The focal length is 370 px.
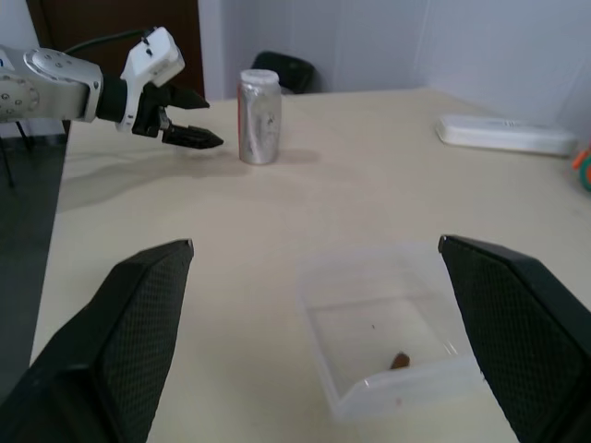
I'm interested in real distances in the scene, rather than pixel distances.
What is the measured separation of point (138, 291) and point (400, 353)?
0.225m

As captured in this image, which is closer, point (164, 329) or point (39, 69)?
point (164, 329)

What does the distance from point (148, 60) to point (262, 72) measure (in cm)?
14.7

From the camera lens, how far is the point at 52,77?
1.120 ft

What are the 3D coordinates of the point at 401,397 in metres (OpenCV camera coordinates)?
(0.067, 0.107, 0.219)

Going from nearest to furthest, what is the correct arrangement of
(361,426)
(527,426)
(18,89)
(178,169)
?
(527,426), (361,426), (18,89), (178,169)

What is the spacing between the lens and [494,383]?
0.076m

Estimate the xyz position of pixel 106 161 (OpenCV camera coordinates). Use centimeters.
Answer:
(-24.4, -8.0, 48.3)

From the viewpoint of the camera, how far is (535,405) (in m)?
0.064

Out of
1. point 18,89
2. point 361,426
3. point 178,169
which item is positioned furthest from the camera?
point 178,169

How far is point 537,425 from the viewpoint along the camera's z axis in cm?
6.3

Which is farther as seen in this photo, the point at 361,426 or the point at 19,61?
the point at 19,61

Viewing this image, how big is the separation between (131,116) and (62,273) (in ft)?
0.600

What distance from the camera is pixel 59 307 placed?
0.275m

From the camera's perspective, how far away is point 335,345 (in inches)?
10.01

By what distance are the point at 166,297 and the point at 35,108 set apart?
36.0 cm

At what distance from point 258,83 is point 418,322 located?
32.7 cm

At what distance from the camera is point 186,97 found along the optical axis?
0.445 m

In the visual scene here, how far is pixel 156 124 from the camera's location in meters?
0.420

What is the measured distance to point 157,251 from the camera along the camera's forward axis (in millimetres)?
84

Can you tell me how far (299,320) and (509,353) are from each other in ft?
0.693

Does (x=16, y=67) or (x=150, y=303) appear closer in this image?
(x=150, y=303)

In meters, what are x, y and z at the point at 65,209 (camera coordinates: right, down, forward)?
(-0.237, -0.013, 0.382)
